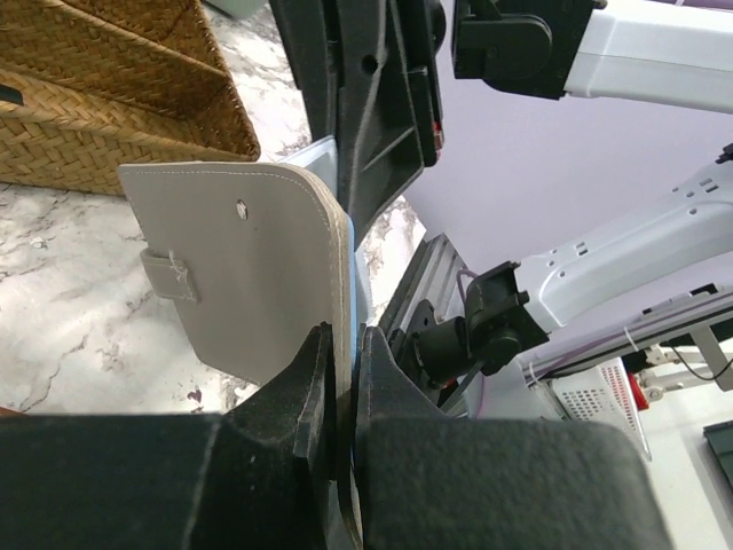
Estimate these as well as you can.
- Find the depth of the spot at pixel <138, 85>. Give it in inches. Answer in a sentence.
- That's 12.6 inches.
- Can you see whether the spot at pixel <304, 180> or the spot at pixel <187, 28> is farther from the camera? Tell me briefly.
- The spot at pixel <187, 28>, by depth.
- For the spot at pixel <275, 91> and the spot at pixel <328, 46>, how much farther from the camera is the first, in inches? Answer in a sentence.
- I'd say 13.7 inches.
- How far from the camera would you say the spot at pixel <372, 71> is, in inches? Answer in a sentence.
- It's roughly 7.4 inches from the lens.
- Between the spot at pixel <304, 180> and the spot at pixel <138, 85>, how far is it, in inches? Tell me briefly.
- Roughly 11.2 inches in a straight line.
